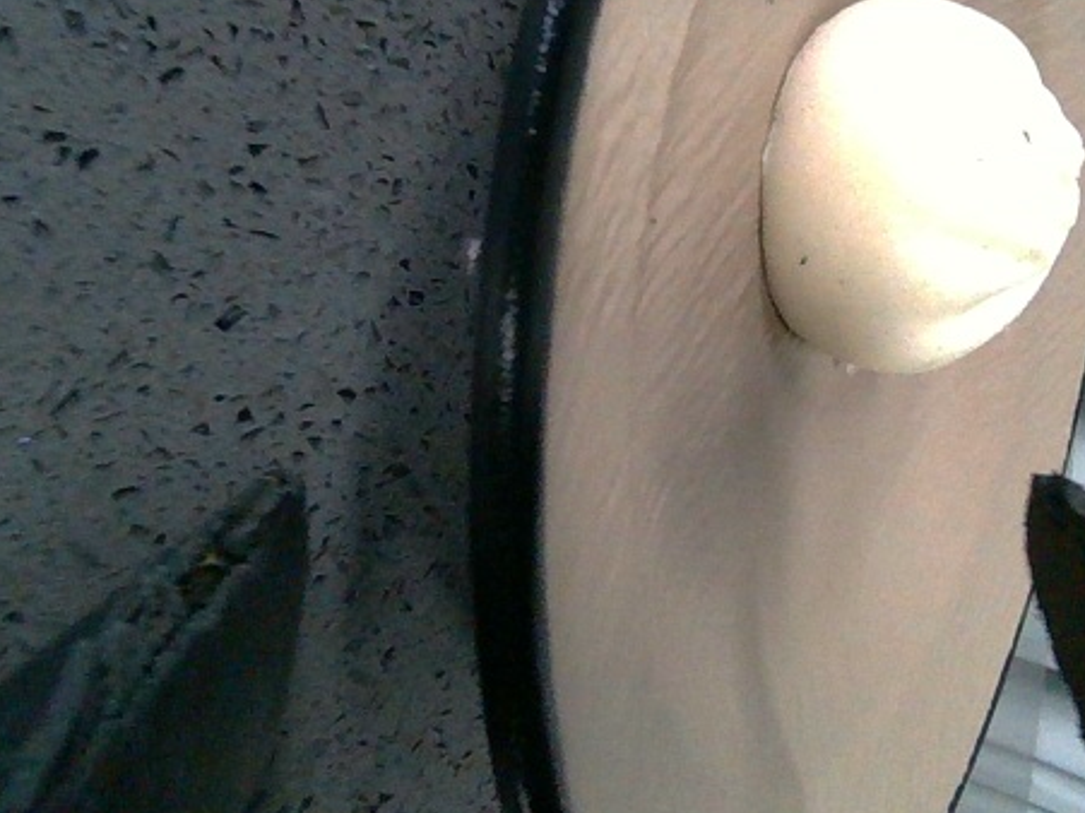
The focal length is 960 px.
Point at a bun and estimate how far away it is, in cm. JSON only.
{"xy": [920, 181], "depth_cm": 12.5}
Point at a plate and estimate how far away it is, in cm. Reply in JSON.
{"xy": [667, 494], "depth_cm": 12.9}
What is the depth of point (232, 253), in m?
0.100
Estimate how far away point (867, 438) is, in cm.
19.1
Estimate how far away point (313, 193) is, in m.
0.107
